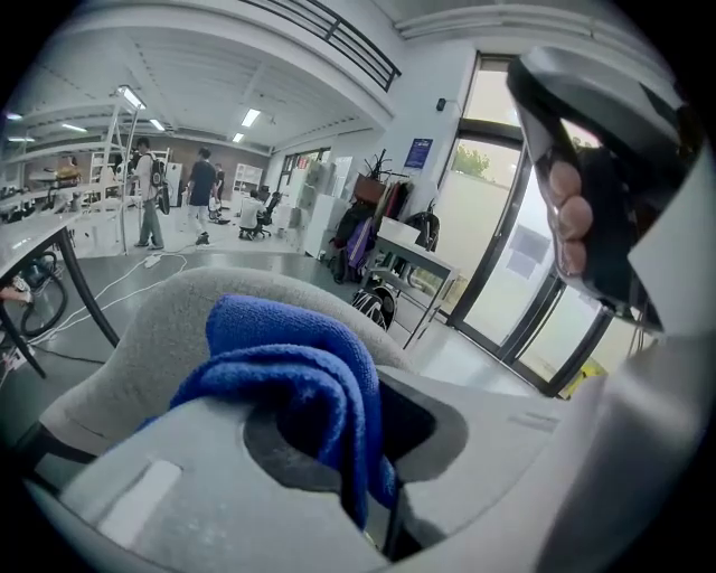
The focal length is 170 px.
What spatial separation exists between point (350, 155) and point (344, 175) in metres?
0.735

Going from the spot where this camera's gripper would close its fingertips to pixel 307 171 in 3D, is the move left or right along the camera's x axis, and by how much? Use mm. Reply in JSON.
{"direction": "left", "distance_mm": 846}

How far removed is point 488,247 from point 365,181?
166.1 cm

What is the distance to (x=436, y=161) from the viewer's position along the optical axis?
68.46 inches

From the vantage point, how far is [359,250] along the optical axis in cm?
205.2

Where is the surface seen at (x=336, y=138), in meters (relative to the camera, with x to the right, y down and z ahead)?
(-0.411, -3.058, 2.922)

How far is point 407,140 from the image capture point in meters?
1.930

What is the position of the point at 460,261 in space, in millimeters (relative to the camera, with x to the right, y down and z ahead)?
(1346, -269, 1957)

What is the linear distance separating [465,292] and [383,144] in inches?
98.59

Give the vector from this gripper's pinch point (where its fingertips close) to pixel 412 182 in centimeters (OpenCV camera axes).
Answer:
(68.6, -127.3, 172.8)

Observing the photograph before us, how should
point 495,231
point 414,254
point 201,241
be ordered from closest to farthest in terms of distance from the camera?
point 414,254 → point 495,231 → point 201,241

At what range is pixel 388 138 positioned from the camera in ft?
6.978

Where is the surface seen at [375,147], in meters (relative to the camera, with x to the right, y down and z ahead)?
(0.321, -2.204, 2.307)

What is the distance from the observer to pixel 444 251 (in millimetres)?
2086

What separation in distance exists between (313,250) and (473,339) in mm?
2689

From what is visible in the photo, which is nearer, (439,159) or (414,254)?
(414,254)

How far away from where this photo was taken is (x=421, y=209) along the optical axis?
5.941ft

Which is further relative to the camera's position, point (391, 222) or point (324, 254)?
point (324, 254)

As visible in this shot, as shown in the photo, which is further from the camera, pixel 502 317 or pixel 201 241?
pixel 201 241

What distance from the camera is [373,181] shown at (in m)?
1.793

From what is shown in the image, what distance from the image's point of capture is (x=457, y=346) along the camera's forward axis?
166.9 centimetres

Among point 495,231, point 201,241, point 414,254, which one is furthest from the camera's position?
point 201,241

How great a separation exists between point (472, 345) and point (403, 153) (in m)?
2.720

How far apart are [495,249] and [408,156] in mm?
1661

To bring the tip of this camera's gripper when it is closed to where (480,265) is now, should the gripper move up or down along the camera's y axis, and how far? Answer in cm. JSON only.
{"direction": "up", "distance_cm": 25.3}

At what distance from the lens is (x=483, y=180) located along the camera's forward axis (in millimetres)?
1646

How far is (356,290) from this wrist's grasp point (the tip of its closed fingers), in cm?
202.6
